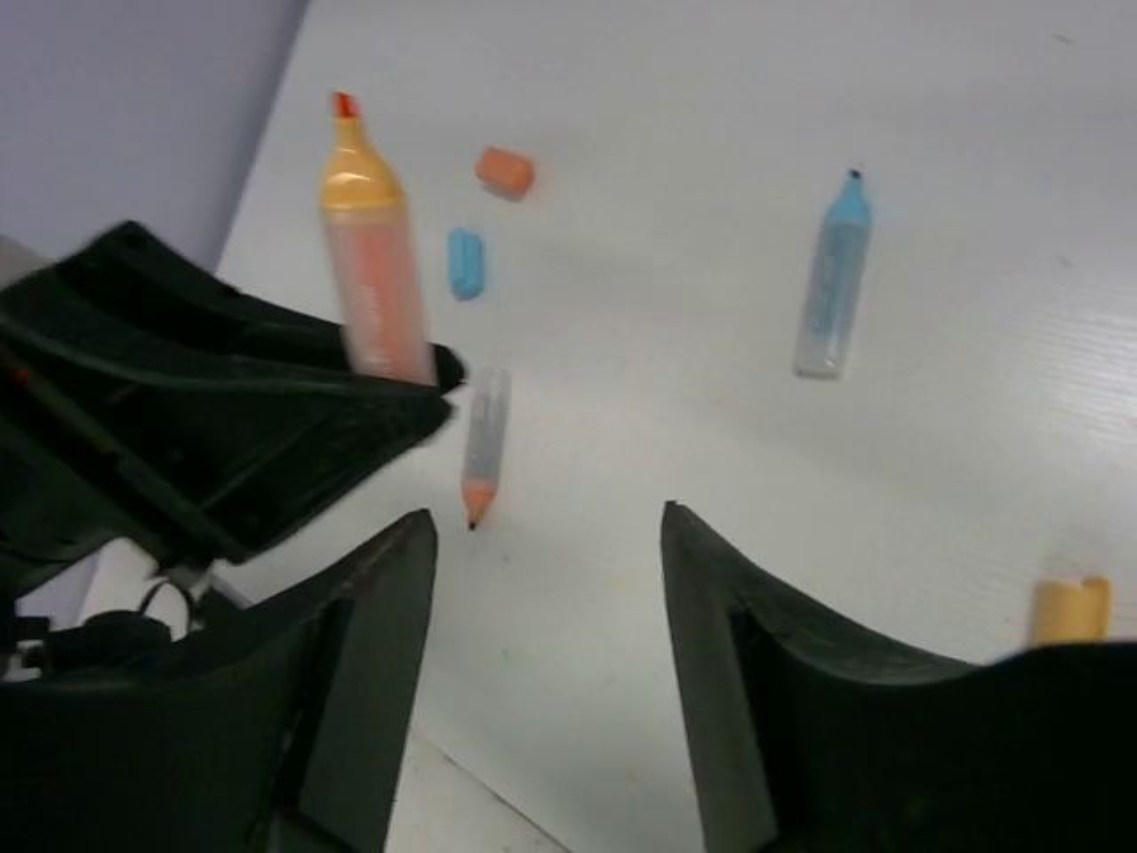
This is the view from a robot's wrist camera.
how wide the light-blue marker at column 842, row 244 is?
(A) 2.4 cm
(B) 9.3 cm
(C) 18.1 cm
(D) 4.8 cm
A
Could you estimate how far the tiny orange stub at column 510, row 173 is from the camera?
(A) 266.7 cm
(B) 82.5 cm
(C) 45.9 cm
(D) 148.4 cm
C
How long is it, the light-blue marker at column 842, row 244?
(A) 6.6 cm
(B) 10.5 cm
B
